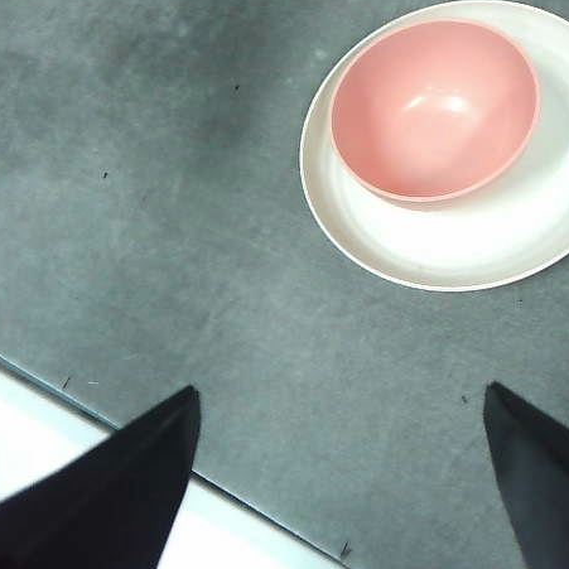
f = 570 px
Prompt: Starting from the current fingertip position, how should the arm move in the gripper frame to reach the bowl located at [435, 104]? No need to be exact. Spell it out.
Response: sixty-six millimetres to the right, then thirty-four millimetres up, then three hundred eight millimetres forward

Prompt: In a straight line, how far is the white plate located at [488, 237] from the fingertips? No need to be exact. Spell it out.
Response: two hundred fifty-five millimetres

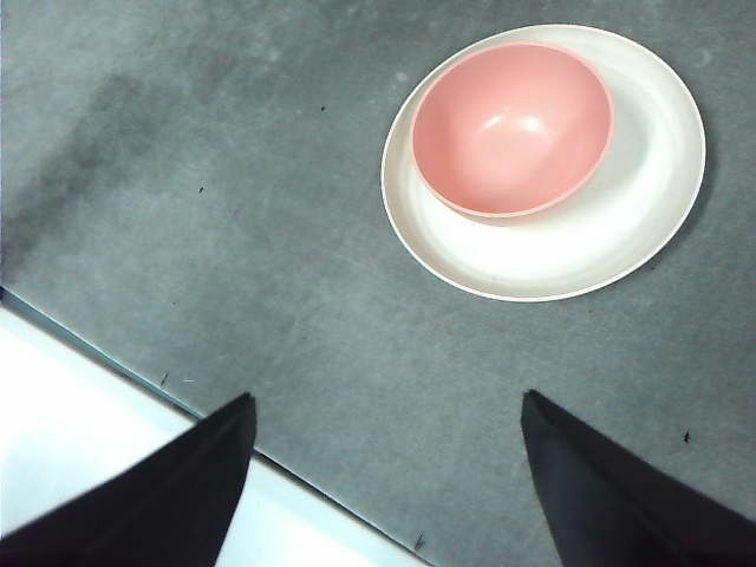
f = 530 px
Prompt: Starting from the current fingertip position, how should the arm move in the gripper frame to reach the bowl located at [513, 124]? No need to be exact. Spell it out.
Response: ninety-two millimetres to the right, then thirty-eight millimetres up, then three hundred four millimetres forward

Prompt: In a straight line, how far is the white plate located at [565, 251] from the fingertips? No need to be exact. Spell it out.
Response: two hundred sixty millimetres

